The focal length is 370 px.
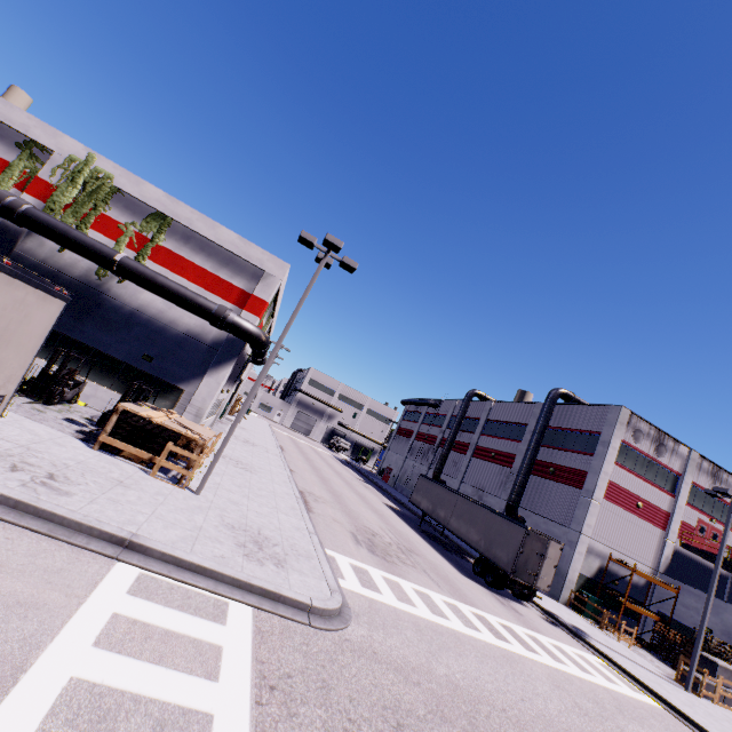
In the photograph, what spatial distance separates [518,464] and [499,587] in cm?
1579

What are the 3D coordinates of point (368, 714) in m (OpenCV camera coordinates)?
(0.05, 6.07, 6.38)

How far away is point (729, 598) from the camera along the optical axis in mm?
29656

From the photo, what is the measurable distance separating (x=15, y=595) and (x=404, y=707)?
687 cm

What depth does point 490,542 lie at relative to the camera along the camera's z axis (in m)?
22.5

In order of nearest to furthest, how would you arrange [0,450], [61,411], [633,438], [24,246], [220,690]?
1. [220,690]
2. [0,450]
3. [61,411]
4. [24,246]
5. [633,438]

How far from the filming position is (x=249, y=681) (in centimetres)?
584

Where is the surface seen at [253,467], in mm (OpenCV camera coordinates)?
(-6454, 5799, 20969)

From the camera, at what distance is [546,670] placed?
1238 centimetres

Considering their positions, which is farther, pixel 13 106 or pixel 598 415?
pixel 598 415

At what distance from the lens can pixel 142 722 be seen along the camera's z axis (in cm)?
443

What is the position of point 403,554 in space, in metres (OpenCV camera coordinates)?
(1.92, 9.69, 18.86)

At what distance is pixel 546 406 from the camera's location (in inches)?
1283

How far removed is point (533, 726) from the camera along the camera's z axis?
28.0ft

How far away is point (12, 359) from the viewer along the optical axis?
6508mm

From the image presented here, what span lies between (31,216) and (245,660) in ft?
64.7

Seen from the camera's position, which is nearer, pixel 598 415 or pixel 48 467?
pixel 48 467

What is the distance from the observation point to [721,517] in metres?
30.5

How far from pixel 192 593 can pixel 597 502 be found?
93.6ft

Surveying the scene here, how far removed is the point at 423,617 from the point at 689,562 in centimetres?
3017

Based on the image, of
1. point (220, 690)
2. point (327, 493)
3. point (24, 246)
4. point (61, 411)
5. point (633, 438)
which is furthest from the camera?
point (633, 438)

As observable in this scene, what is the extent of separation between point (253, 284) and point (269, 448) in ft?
55.3

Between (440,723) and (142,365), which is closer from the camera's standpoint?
(440,723)
